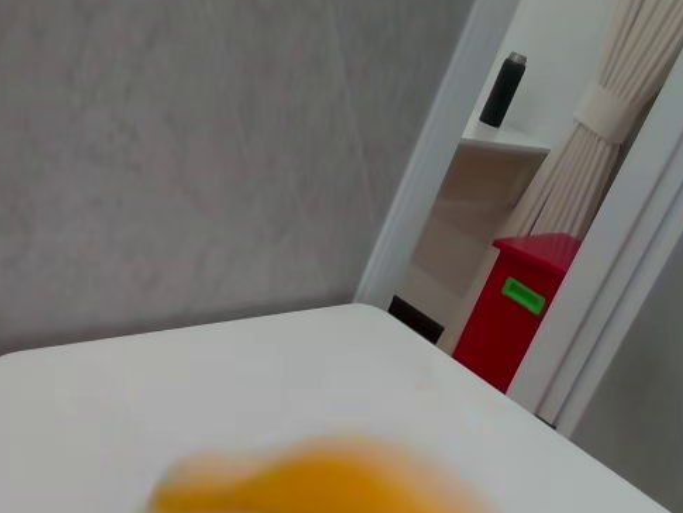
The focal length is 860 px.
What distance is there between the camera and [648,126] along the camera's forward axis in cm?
140.3

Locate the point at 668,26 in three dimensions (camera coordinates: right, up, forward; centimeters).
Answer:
(70.8, 49.9, 187.4)

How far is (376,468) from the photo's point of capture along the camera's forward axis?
551 mm

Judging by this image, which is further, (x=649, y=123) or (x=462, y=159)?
(x=462, y=159)

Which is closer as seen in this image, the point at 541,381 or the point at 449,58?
the point at 449,58

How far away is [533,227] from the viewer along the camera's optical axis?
7.168 ft

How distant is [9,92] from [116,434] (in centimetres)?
19.5

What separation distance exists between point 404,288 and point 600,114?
28.85 inches

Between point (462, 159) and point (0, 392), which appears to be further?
point (462, 159)

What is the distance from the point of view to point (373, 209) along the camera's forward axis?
773mm

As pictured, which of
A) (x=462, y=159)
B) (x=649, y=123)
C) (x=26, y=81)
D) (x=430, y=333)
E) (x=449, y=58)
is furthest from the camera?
(x=430, y=333)

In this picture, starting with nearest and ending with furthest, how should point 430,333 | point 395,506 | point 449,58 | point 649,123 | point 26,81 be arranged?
1. point 26,81
2. point 395,506
3. point 449,58
4. point 649,123
5. point 430,333

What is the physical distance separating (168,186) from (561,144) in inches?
67.93

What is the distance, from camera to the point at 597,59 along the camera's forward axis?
211.6cm

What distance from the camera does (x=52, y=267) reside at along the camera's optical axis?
0.534m

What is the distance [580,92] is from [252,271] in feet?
5.526

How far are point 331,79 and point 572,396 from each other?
39.70 inches

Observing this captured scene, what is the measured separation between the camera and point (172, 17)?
506 millimetres

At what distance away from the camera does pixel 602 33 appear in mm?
2121

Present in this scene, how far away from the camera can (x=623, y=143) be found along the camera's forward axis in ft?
6.675

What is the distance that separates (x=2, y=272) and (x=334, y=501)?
0.236 metres

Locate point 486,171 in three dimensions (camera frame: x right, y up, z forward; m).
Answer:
(0.360, 0.212, 2.129)

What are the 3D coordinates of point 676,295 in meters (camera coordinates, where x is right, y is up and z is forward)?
(0.560, -0.065, 1.429)
